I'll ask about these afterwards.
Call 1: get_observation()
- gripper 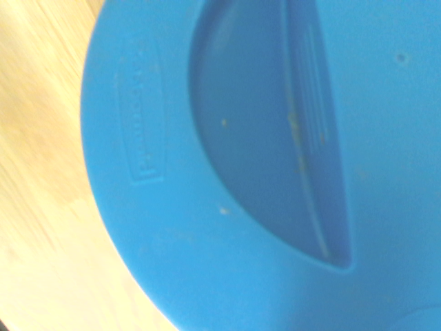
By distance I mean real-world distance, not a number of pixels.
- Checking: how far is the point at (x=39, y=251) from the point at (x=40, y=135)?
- Around 11.2 cm.
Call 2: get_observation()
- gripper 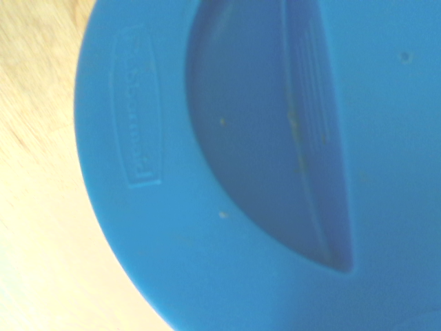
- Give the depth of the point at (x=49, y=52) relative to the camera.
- Around 26.4 cm.
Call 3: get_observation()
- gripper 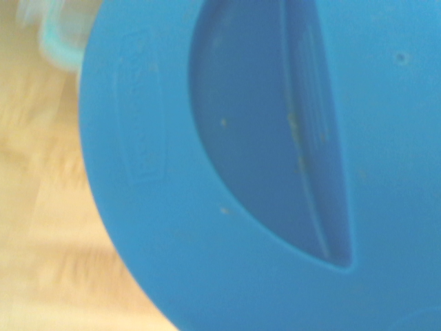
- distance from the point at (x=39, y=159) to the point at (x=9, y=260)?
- Around 9.2 cm.
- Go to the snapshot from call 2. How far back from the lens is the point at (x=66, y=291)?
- Around 40.6 cm.
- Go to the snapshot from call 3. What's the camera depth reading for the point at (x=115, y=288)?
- Around 36.9 cm.
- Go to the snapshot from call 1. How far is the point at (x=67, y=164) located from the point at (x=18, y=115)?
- Around 5.5 cm.
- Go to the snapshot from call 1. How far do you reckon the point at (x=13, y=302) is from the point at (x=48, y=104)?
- Around 19.9 cm.
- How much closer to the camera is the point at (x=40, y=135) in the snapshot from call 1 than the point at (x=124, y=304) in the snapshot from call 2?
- 8.7 cm.
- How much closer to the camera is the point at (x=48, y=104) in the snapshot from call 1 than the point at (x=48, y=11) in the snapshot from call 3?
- 7.3 cm.
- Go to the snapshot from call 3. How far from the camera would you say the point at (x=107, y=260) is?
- Around 37.4 cm.
